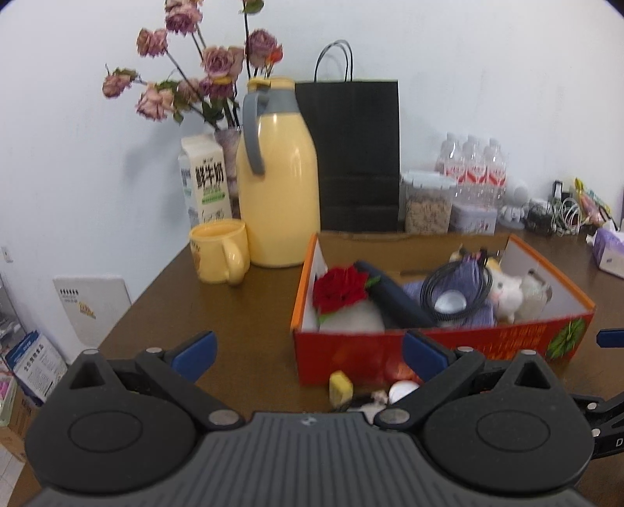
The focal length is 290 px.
> In image coordinates where y increases downward, which object has the smaller y value: the yellow thermos jug or the red fabric flower at 341,288?
[A] the yellow thermos jug [B] the red fabric flower
A
> Sweeping upward from the bottom border of the picture, would the red fabric flower at 341,288 be reached after the yellow thermos jug?
[A] yes [B] no
B
> Put a dot at the midpoint of the red fabric flower at 341,288 and the yellow mug: is the yellow mug to the dot's left or right?
[A] left [B] right
A
> Under the rule 'ignore the yellow mug unless it is the farther of it and the red fabric flower at 341,288 from the lens', is the yellow mug ignored?
[A] yes [B] no
B
> If a camera's view just spans the red fabric flower at 341,288, would the yellow thermos jug at that same distance fit inside it too?
[A] yes [B] no
B
> Which direction, right or left, in the image should the yellow mug be carried to place it onto the red fabric flower at 341,288?
[A] right [B] left
A
